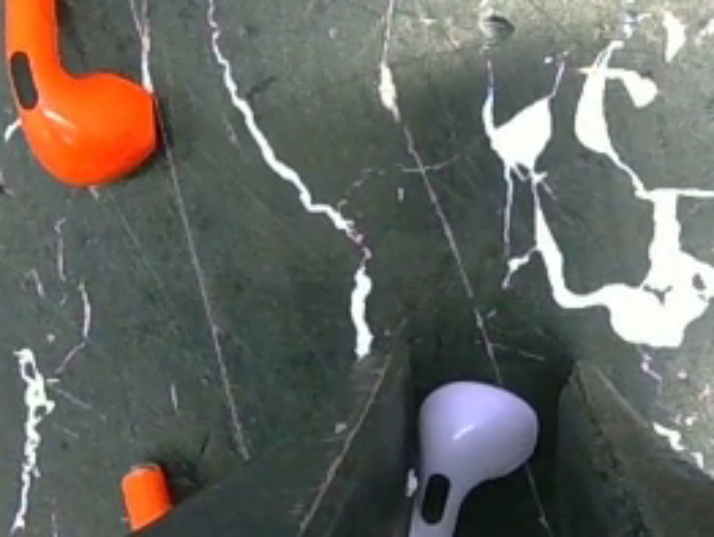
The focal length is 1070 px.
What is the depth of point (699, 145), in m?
0.147
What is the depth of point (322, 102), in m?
0.148
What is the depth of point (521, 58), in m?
0.146
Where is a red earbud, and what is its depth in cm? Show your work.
Location: (85, 121)
Edges: (6, 7), (129, 174)
Size in the image = sqrt((129 - 6)**2 + (174 - 7)**2) = 207 px
Actual size ~ 2.6 cm
Depth = focal length * actual size / size in the image = 1070 * 2.6 / 207 = 13.4 cm
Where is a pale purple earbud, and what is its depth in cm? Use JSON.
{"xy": [478, 429], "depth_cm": 14.7}
